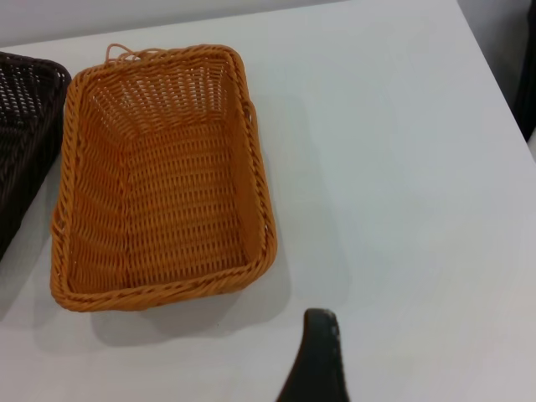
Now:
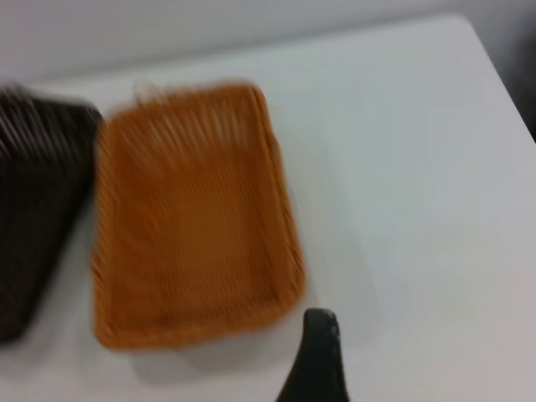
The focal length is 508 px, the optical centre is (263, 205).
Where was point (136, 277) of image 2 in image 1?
[101, 240]
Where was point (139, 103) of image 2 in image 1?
[108, 59]
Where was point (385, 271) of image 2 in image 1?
[357, 241]
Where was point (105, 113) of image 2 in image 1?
[73, 73]
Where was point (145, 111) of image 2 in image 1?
[114, 69]
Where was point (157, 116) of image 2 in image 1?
[128, 76]
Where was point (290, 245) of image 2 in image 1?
[261, 210]
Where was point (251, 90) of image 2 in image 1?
[228, 51]
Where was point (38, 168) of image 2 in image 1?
[0, 125]
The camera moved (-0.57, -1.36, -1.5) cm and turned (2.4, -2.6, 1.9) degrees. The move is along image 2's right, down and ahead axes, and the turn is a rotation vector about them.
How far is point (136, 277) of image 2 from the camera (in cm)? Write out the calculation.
Match in image 1: (101, 240)
Lens distortion: small
Without the rotation = (101, 240) rotated by (-2.4, 2.6, -1.9) degrees = (127, 266)
Disparity in y = 266 - 277 = -11 px
Pixels from centre = 266 - 205 = 61 px
Depth = (focal length · move down - pixels from centre · move ahead) / disparity = (508 · (-1.36) - 61 · (-1.5)) / (-11) = (-690.88 - (-91.5)) / (-11) = -599.38 / (-11) = 54.5 cm
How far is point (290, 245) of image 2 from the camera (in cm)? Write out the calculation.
Match in image 1: (261, 210)
Lens distortion: small
Without the rotation = (261, 210) rotated by (-2.4, 2.6, -1.9) degrees = (285, 231)
Disparity in y = 231 - 245 = -14 px
Pixels from centre = 231 - 205 = 26 px
Depth = (focal length · move down - pixels from centre · move ahead) / disparity = (508 · (-1.36) - 26 · (-1.5)) / (-14) = (-690.88 - (-39)) / (-14) = -651.88 / (-14) = 46.6 cm
